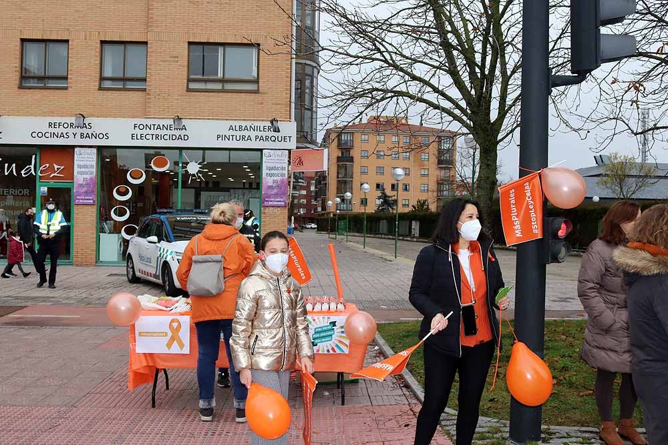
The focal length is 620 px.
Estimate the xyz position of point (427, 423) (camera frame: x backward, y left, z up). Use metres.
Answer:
(-4.00, -0.61, -1.31)

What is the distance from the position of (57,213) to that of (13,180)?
712cm

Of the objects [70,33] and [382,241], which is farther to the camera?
[382,241]

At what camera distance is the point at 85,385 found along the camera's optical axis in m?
6.28

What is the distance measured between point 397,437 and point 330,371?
3.59 feet

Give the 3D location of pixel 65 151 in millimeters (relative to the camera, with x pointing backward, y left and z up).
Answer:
(-19375, 8443, 2229)

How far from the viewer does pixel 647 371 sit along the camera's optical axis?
3131mm

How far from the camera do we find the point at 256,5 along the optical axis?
18.9m

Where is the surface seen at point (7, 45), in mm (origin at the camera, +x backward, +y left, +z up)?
(-19219, 10210, 5528)

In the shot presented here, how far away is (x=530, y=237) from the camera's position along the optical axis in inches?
169

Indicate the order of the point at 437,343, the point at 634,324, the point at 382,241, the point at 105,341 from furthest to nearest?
the point at 382,241 > the point at 105,341 > the point at 437,343 > the point at 634,324

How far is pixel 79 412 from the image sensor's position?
5.40 metres

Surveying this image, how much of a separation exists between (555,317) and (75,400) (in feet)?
27.0

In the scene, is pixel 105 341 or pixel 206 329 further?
pixel 105 341

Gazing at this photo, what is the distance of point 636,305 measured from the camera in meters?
3.18

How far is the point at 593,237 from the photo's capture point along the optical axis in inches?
1230

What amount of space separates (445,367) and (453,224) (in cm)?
92

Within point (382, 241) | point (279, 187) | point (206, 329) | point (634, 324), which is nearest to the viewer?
point (634, 324)

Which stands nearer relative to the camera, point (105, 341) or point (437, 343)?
point (437, 343)

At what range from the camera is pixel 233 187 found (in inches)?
761

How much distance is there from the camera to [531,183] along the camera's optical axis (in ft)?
14.2

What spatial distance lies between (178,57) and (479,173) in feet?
43.4

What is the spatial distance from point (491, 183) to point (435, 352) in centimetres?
468
